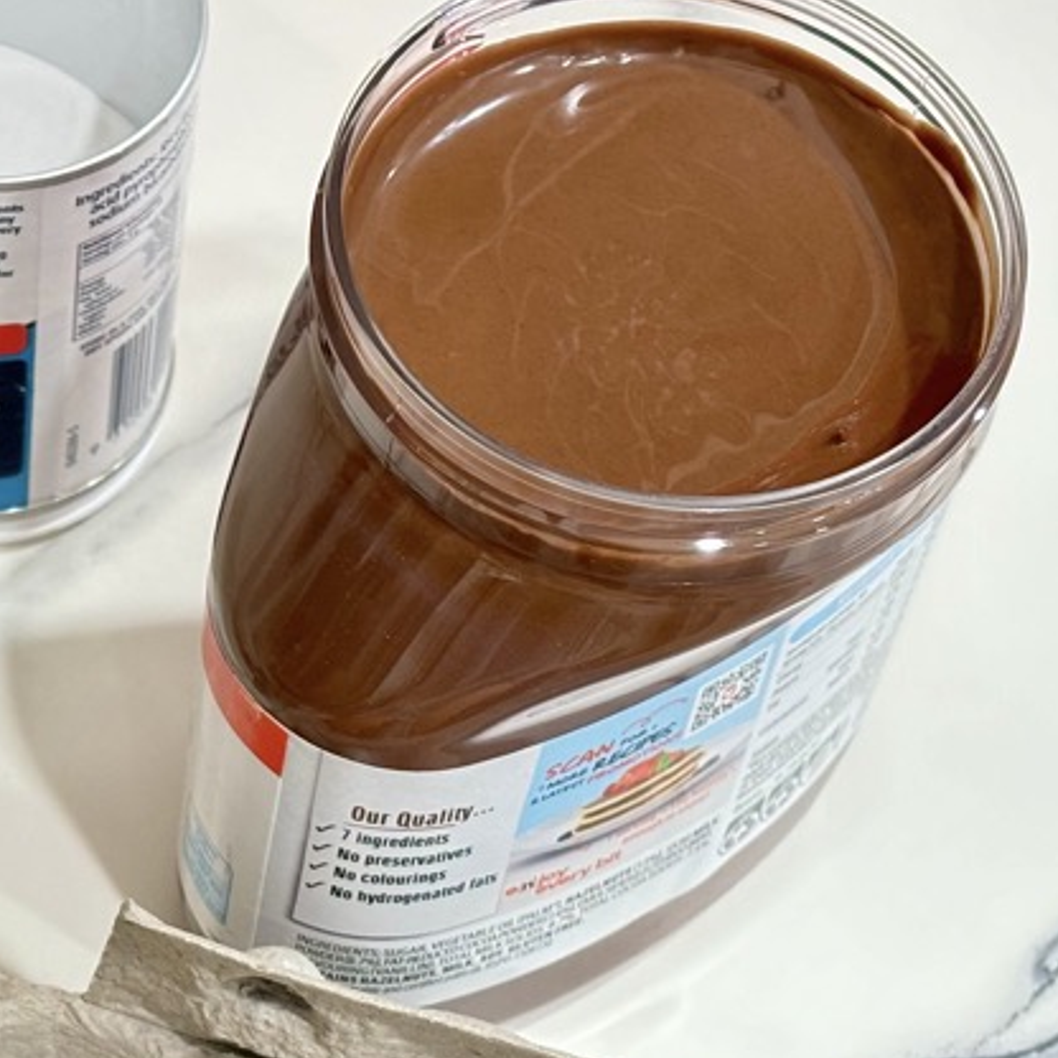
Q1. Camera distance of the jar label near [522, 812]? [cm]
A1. 49.1 centimetres

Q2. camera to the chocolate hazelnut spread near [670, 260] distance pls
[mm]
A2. 474 millimetres

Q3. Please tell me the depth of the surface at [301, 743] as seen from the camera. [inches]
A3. 19.1 inches

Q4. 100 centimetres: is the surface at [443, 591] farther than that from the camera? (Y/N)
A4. N

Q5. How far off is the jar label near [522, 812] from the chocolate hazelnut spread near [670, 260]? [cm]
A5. 6.9 centimetres

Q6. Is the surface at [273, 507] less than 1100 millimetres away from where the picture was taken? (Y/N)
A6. Y

